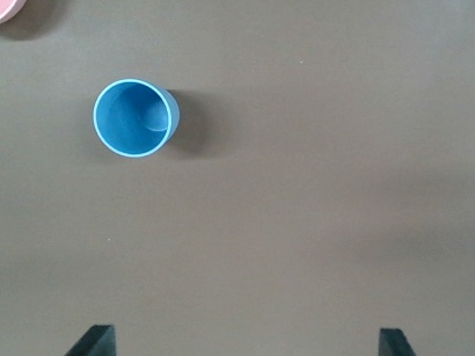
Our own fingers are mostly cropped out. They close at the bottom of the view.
For the fingers to line up with the blue cup seen at (134, 113), the hand should shift 16.2 cm to the left.
In the pointing direction, the distance still to close between the jaws and the blue cup seen at (134, 113) is 39.2 cm.
In the gripper's own frame, the blue cup seen at (134, 113)'s up/down displacement from the approach line is 9.1 cm up.
